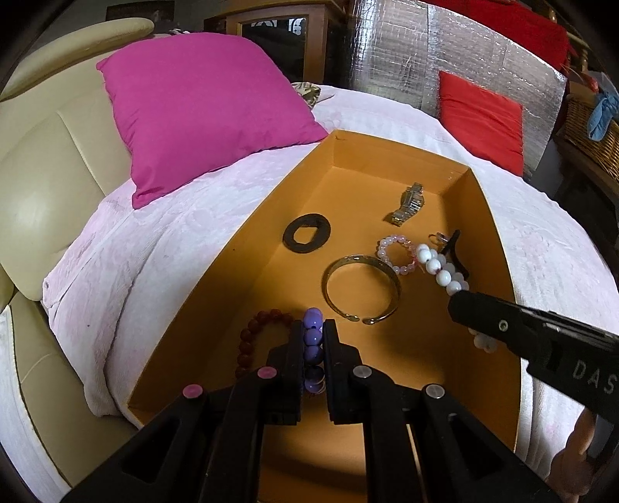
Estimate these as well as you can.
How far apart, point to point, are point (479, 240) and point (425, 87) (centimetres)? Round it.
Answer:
93
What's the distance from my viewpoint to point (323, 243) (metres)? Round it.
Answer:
0.21
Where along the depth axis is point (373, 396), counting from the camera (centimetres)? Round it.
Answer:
6
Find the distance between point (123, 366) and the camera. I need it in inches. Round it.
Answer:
6
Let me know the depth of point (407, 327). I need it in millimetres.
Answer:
162
